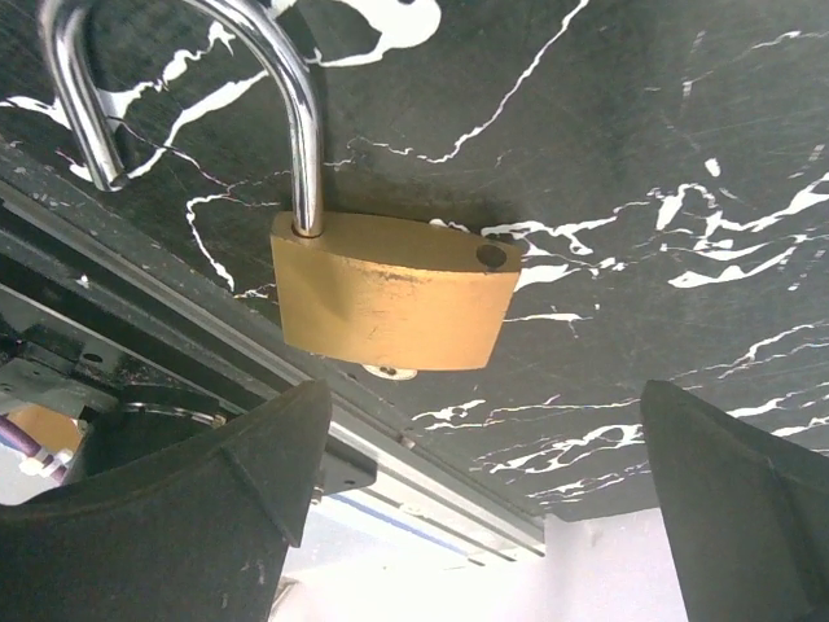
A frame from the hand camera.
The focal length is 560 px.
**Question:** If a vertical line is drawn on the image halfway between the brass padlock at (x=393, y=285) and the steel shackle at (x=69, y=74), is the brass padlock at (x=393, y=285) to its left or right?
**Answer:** Right

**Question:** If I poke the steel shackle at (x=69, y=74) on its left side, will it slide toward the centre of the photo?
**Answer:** Yes

